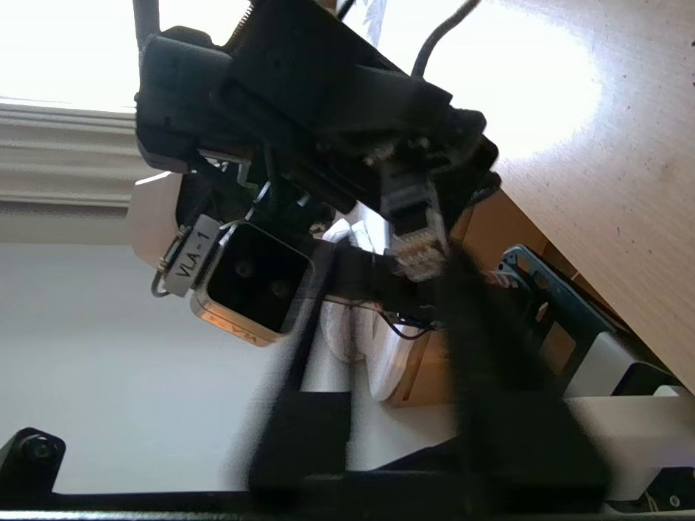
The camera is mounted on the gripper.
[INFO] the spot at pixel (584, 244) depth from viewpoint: 49 centimeters
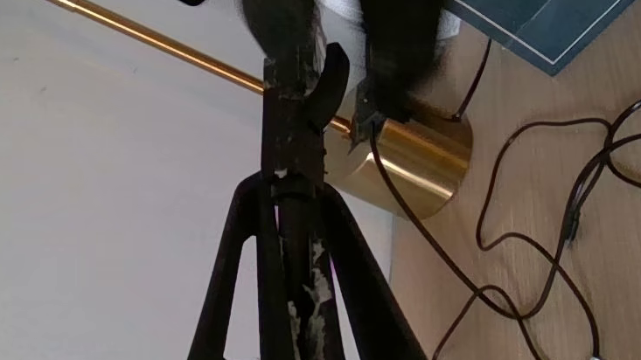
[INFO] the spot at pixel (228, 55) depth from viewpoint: 65 centimeters
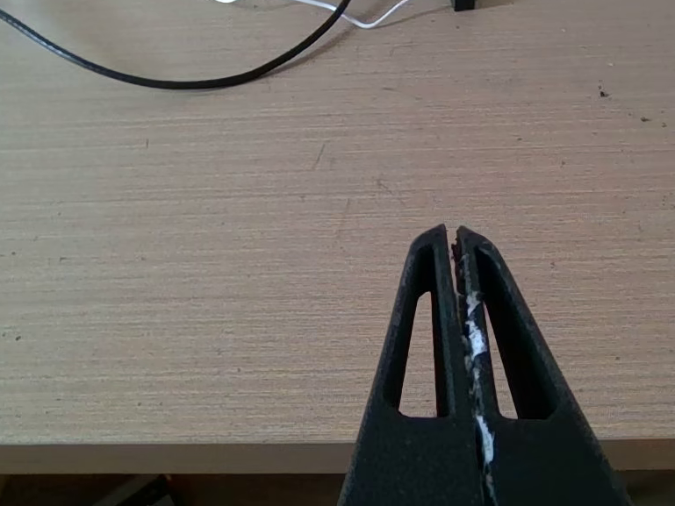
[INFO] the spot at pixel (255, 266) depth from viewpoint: 30 centimeters
